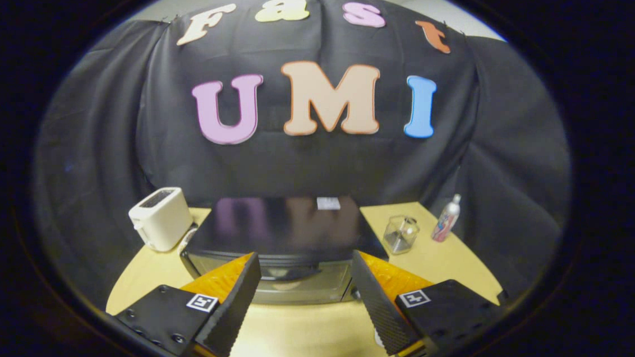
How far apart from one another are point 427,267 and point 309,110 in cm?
69.6

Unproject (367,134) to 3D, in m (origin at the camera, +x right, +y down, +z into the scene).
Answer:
(0.190, -0.192, 0.667)

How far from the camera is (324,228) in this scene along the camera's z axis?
0.986ft

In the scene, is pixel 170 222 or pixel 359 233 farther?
pixel 170 222

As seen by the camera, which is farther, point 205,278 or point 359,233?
point 359,233

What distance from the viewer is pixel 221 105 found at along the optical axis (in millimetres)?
589

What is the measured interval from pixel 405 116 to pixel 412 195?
41.3 cm

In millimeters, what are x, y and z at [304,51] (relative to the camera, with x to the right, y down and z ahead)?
(-38, -544, 526)

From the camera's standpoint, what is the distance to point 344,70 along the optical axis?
56.1cm

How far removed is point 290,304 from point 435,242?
19.67 inches

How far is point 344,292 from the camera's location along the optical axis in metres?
0.274

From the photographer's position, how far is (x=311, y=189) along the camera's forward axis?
0.744 metres

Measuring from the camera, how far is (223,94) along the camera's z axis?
1.875 feet

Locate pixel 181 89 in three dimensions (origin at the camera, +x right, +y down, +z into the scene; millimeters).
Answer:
(-575, -455, 535)

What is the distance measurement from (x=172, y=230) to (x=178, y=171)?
0.397 m

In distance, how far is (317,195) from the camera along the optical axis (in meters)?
0.758

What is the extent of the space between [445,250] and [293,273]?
1.702ft

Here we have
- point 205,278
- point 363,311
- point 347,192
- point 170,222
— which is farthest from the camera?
point 347,192

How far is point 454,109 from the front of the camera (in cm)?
63.0

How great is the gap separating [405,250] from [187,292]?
1.796ft

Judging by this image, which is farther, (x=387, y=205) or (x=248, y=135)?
(x=387, y=205)

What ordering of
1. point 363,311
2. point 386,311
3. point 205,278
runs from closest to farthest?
point 386,311
point 205,278
point 363,311

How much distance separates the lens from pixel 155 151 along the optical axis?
0.618m
